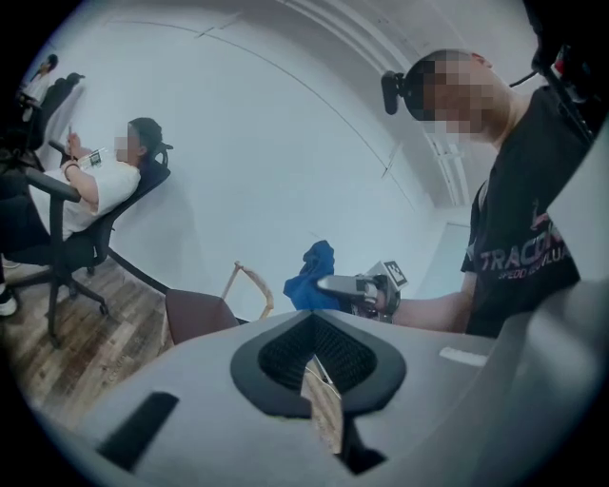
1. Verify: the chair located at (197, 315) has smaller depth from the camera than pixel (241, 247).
yep
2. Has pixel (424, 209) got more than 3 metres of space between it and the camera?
nope
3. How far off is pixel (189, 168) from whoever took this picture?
80 centimetres
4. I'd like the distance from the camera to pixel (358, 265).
148 centimetres
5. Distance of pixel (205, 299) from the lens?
70 centimetres
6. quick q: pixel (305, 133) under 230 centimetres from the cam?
yep
